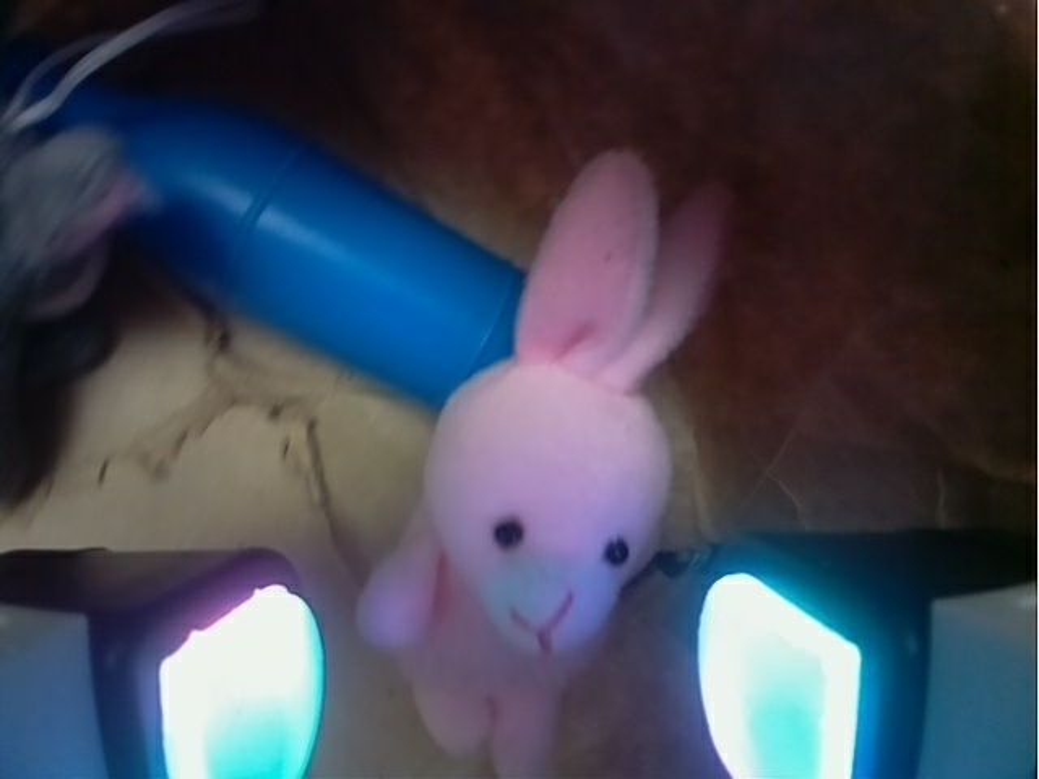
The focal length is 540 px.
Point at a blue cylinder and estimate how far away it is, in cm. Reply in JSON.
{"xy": [262, 223], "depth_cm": 8.5}
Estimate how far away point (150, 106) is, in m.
0.082
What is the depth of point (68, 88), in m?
0.073
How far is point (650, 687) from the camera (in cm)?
11.7
